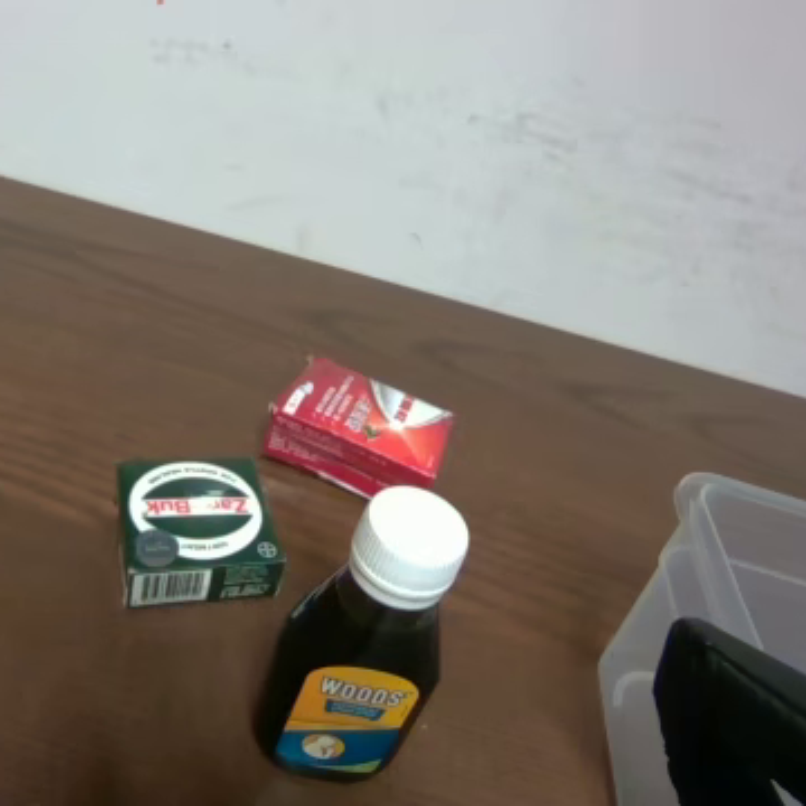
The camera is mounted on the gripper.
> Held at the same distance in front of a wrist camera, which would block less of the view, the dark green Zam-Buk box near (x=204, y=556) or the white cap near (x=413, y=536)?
the white cap
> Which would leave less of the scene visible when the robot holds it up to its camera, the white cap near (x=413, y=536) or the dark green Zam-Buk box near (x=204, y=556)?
the dark green Zam-Buk box
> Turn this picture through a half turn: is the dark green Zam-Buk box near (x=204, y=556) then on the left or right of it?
right
